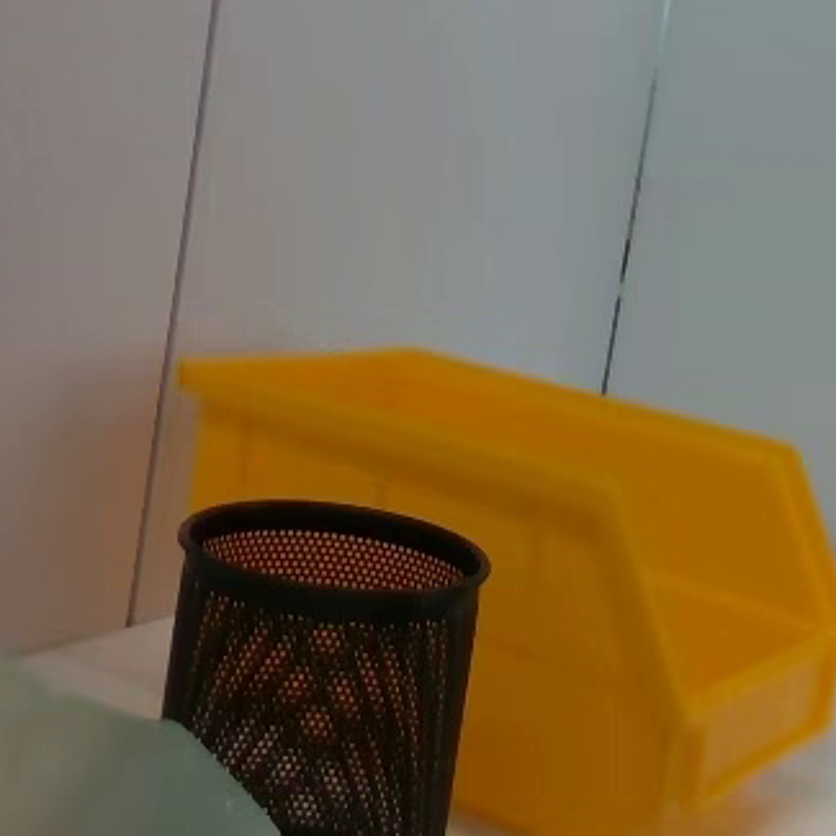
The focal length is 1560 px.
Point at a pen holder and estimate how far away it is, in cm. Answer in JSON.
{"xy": [325, 670], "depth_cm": 38.3}
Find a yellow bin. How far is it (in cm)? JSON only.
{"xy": [567, 592], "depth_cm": 47.4}
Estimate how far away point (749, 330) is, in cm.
93.7
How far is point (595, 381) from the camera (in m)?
0.968
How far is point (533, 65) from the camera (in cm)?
83.2
